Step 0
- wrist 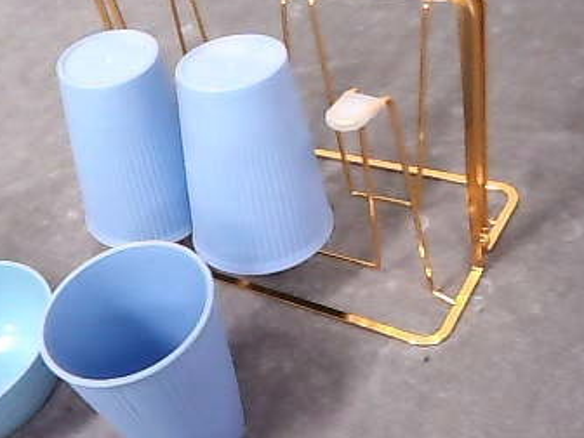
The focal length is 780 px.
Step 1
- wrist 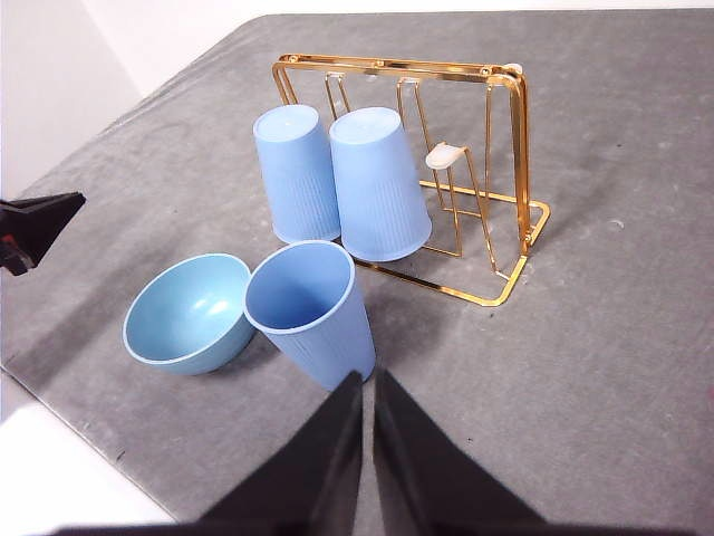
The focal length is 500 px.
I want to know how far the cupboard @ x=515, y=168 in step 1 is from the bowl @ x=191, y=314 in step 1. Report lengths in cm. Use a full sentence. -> The distance of the cupboard @ x=515, y=168 in step 1 from the bowl @ x=191, y=314 in step 1 is about 32.7 centimetres.
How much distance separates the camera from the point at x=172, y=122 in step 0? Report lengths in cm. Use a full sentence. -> Relative to the camera, the point at x=172, y=122 in step 0 sits at a depth of 43.0 centimetres.
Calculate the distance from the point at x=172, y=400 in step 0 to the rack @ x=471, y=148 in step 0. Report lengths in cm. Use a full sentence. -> The distance from the point at x=172, y=400 in step 0 to the rack @ x=471, y=148 in step 0 is 18.8 centimetres.
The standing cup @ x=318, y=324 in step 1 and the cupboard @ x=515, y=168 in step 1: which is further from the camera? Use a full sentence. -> Between the standing cup @ x=318, y=324 in step 1 and the cupboard @ x=515, y=168 in step 1, the one lying at greater depth is the cupboard.
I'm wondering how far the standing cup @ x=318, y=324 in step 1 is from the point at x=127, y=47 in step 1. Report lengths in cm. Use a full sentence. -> The straight-line distance between the point at x=127, y=47 in step 1 and the standing cup @ x=318, y=324 in step 1 is 124.6 centimetres.
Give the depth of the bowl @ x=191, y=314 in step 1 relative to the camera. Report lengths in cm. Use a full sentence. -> Measured from the camera, the bowl @ x=191, y=314 in step 1 is 49.0 centimetres away.
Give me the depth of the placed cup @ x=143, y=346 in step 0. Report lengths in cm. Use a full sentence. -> The placed cup @ x=143, y=346 in step 0 lies at roughly 39.9 centimetres from the camera.
